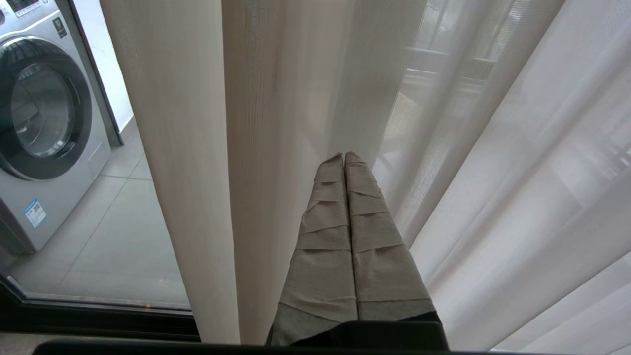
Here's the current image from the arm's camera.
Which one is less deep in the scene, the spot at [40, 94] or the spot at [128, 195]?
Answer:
the spot at [40, 94]
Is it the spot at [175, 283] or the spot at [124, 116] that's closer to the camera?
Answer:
the spot at [175, 283]
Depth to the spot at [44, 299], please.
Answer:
1030 mm
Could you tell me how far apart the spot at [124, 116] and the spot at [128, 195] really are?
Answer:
472 mm
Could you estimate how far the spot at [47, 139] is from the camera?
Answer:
1114 mm
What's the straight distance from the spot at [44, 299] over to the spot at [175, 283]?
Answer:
388 mm
